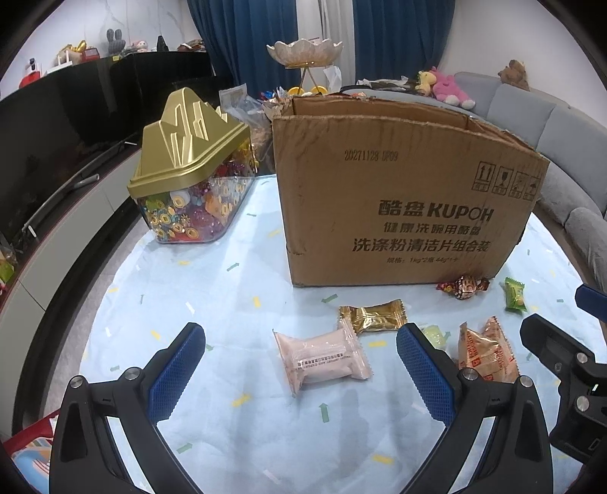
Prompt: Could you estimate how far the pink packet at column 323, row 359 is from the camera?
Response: Around 14.6 centimetres

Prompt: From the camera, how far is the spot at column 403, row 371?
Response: Around 15.4 centimetres

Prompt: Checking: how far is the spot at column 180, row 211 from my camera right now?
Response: Around 25.0 centimetres

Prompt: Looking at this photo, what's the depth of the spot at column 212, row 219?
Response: Around 27.0 centimetres

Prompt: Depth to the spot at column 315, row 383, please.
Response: Around 15.6 centimetres

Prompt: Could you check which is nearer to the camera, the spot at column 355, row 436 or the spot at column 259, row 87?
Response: The spot at column 355, row 436

